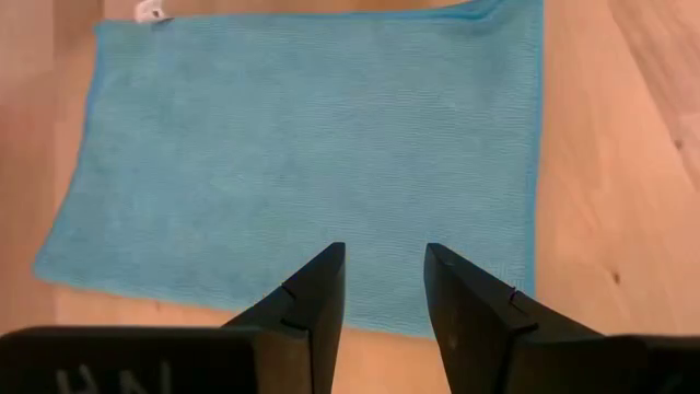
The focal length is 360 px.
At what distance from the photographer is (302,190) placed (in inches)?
8.34

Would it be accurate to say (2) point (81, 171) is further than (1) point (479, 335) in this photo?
Yes

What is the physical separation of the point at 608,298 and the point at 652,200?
0.178 ft

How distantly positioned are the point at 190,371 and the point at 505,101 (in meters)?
0.208

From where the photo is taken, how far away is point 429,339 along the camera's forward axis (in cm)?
18.2

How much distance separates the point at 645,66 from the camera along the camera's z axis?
0.622ft

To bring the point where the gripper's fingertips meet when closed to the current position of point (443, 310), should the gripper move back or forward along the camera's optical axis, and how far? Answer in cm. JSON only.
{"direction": "back", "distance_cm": 2.3}

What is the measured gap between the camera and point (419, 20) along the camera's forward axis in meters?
0.221

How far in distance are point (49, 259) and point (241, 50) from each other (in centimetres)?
19.2

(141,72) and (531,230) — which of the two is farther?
(141,72)

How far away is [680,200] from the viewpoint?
174 mm

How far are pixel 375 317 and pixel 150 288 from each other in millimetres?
141

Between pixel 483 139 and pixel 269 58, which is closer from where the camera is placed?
pixel 483 139

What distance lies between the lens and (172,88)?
24.7 cm

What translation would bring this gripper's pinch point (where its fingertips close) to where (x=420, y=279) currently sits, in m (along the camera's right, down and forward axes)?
(0.026, 0.023, 0.080)

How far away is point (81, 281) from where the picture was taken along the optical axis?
0.750 ft

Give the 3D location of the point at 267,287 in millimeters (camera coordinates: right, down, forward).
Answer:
(-49, 50, 204)

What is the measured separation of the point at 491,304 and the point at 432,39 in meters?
0.192

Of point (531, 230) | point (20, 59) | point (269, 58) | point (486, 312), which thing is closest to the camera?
point (486, 312)

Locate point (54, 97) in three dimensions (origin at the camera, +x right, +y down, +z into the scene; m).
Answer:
(-0.227, -0.078, 0.266)

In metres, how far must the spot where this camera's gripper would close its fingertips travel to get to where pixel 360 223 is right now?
0.092

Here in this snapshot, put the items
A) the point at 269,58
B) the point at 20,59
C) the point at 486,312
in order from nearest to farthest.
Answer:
the point at 486,312 → the point at 269,58 → the point at 20,59

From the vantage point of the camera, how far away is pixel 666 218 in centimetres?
17.3

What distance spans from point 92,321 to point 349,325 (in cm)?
16.6

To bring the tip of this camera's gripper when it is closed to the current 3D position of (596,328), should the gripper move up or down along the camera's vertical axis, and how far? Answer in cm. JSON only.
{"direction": "down", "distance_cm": 4.3}

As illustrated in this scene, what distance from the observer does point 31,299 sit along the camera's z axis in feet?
0.765

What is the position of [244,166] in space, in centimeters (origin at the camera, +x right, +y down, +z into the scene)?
(-6.8, -2.1, 22.3)
